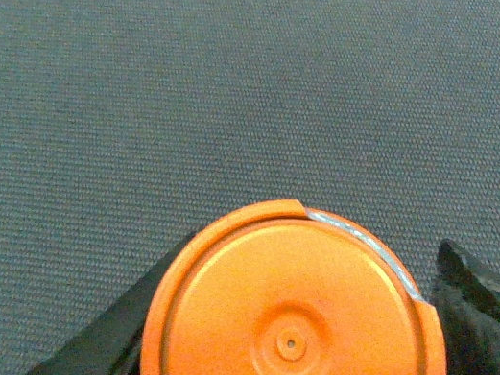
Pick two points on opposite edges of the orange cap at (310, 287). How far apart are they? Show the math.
Actual size ≈ 4.5 cm
Edge pixels: (158, 287), (416, 287)
Size in the image = 416 − 158 = 258 px
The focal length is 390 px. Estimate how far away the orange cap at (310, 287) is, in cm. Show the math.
Distance = focal length × actual size ÷ size in the image = 390 × 4.5 ÷ 258 = 6.8 cm
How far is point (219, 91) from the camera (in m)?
0.174
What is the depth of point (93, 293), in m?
0.138
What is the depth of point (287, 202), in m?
0.073
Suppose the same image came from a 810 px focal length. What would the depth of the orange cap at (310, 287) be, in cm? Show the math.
Distance = focal length × actual size ÷ size in the image = 810 × 4.5 ÷ 258 = 14.1 cm
